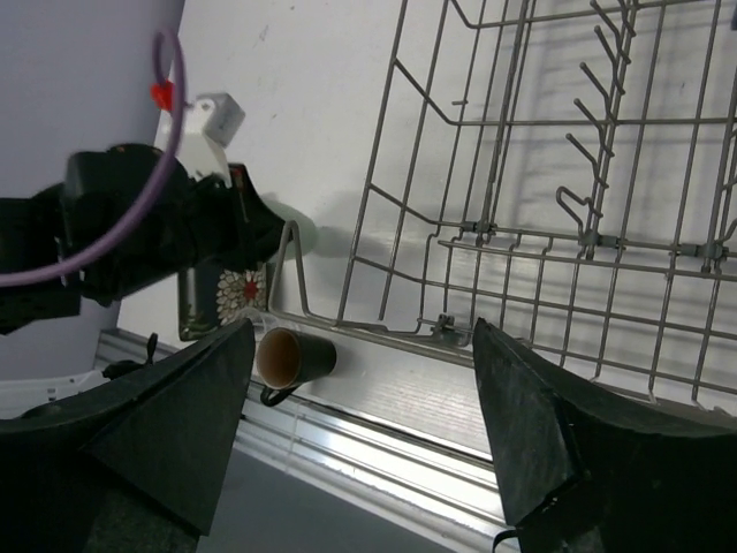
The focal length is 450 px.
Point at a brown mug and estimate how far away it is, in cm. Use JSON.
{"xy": [305, 357], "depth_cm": 50.0}
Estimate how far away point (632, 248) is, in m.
0.407
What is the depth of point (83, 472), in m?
0.066
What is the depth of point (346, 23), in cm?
63.2
